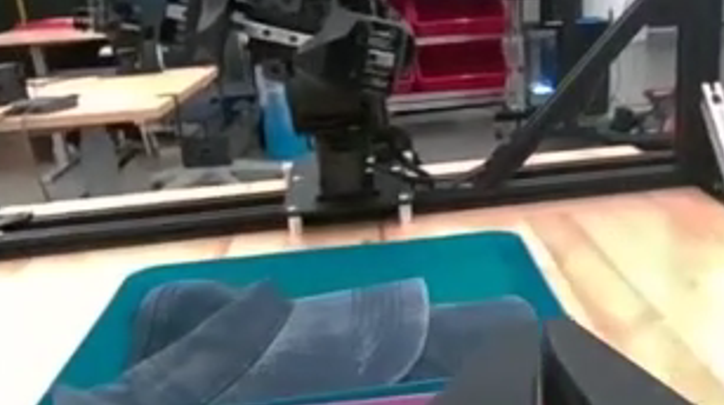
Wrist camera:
> How far is point [347, 328] to point [201, 333]?
(A) 118 millimetres
(B) 76 millimetres
B
> How far does point [347, 328] lie from the point of view of this shot?
(A) 967 millimetres
(B) 266 millimetres
(C) 409 millimetres
(D) 629 millimetres
C
> What's the 3D distance point [446, 60] to point [713, 111]?
(A) 5194 millimetres
(B) 2935 millimetres
B
> Point [713, 111] — depth?
(A) 1556 millimetres
(B) 718 millimetres
(C) 3372 millimetres
(D) 331 millimetres
B
> What's the depth of point [416, 394] in this frame?
(A) 341 millimetres
(B) 200 millimetres
A
> Depth of point [446, 60] from the viewer?
(A) 2022 millimetres
(B) 3595 millimetres
B
> If you measured straight from point [416, 394] to point [468, 175] with a ruler, what would you get?
(A) 482 millimetres
(B) 306 millimetres
(C) 758 millimetres
(D) 194 millimetres
A
> Please tell me the depth of point [468, 175] as seen from the camera.
(A) 801 millimetres
(B) 1684 millimetres
A
